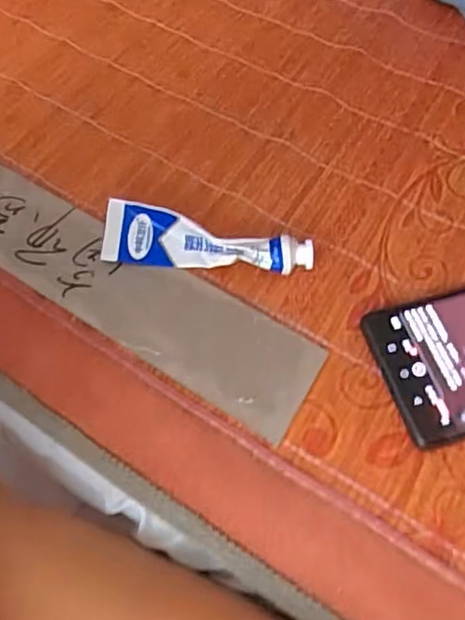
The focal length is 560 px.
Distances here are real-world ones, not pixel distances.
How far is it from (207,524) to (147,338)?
9.9cm

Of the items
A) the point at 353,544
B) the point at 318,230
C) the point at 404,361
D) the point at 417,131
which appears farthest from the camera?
the point at 417,131

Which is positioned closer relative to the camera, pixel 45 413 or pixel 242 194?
pixel 45 413

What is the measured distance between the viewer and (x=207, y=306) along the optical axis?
1.063 ft

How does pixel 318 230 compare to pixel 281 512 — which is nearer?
pixel 281 512

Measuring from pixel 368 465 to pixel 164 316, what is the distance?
0.433 feet

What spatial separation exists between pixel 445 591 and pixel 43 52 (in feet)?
1.446

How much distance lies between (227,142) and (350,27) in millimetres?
167

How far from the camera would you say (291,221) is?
0.360 m

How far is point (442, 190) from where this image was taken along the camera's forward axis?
0.375 metres

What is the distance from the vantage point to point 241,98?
0.407 metres

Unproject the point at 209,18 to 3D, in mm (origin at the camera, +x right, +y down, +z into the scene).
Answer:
(-20, -254, 452)

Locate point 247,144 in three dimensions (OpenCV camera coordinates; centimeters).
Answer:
(1.0, -12.1, 38.6)

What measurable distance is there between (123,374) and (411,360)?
156mm

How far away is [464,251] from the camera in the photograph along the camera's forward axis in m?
0.353

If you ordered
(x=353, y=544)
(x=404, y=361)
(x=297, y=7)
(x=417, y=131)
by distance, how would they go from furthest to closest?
(x=297, y=7), (x=417, y=131), (x=404, y=361), (x=353, y=544)

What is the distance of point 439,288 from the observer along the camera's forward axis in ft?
1.104

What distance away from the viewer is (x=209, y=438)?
0.297 meters

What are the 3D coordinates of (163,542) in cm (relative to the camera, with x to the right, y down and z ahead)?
(-3.6, 11.3, 29.4)

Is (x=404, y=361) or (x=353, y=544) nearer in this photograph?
(x=353, y=544)

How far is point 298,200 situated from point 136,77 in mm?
166

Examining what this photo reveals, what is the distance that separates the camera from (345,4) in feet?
1.523

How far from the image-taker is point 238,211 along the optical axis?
14.34 inches
